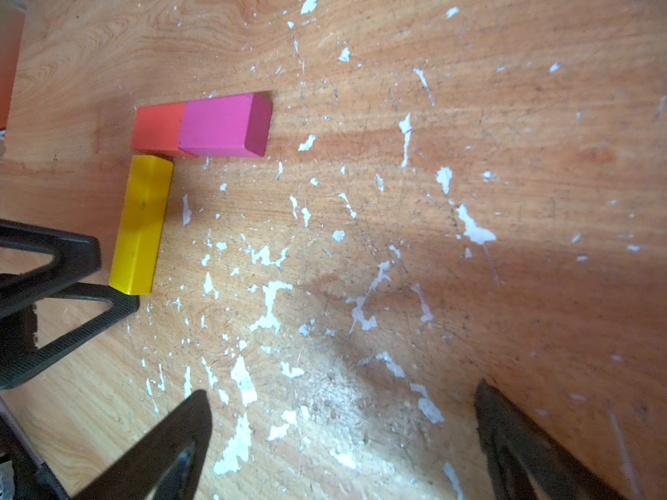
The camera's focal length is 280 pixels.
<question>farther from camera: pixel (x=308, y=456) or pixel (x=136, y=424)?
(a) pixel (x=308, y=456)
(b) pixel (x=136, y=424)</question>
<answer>b</answer>
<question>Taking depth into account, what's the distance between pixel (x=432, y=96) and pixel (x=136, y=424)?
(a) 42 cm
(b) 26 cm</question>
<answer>b</answer>
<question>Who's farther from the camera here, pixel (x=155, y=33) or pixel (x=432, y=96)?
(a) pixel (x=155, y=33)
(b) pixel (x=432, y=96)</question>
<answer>a</answer>
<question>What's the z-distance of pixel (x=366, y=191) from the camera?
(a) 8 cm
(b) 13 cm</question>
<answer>b</answer>
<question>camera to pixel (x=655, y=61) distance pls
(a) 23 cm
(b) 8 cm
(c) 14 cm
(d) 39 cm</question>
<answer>b</answer>
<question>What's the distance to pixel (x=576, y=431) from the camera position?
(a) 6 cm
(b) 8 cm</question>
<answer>b</answer>
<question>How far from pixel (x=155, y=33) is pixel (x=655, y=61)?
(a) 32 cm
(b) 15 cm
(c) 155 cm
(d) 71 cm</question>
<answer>a</answer>
